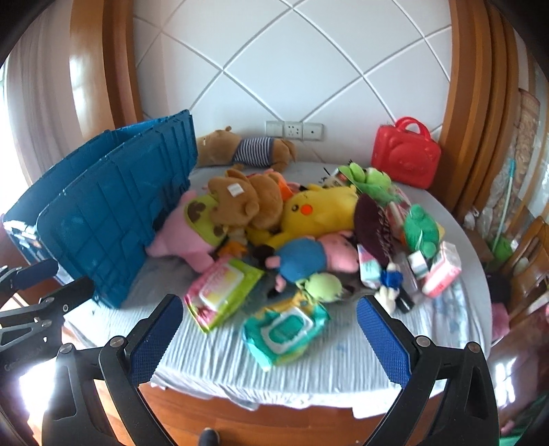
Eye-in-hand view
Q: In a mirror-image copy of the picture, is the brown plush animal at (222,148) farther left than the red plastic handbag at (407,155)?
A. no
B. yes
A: A.
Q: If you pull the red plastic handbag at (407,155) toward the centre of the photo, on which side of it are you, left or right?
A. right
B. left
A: B.
